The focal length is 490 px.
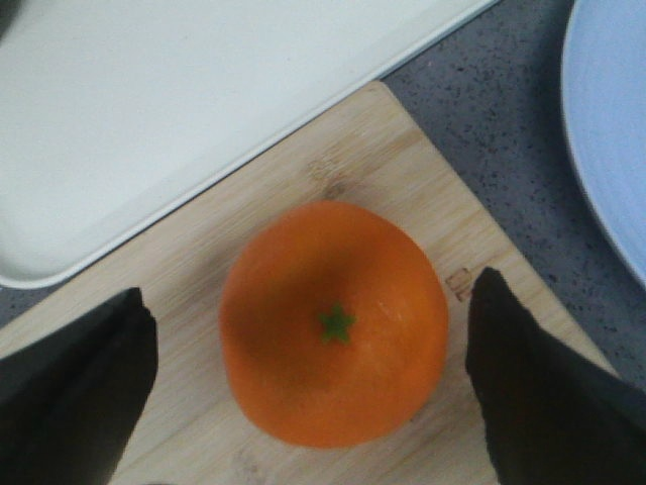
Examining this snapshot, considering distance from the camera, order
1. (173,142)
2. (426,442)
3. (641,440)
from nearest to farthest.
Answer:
(641,440) → (426,442) → (173,142)

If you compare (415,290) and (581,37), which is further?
(581,37)

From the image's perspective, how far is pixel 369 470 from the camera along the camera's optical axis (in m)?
0.180

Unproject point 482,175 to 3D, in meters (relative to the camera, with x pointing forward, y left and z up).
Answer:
(0.215, -0.069, 0.019)

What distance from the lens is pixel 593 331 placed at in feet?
0.640

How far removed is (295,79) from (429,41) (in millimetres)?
62

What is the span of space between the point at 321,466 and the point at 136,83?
0.612 feet

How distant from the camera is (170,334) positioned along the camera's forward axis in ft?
0.643

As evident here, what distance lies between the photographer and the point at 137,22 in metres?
0.246

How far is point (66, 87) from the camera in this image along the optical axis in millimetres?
240

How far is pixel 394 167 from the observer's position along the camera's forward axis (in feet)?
0.669

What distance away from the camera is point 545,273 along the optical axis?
202 mm

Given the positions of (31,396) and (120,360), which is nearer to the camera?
(31,396)

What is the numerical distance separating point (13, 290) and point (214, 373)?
99mm

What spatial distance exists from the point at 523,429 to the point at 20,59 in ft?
0.886

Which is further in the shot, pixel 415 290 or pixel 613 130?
pixel 613 130

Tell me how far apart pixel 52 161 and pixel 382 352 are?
18.1 centimetres

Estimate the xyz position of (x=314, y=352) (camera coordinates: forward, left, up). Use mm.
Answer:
(138, 3, -37)

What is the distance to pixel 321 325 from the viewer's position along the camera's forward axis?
138mm

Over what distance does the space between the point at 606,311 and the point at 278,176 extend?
0.142 meters

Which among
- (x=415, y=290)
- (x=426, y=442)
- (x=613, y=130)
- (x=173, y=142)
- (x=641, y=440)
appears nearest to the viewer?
(x=641, y=440)

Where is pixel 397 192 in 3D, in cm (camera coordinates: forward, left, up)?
(20.2, -3.0, 1.1)

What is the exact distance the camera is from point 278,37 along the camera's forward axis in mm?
237
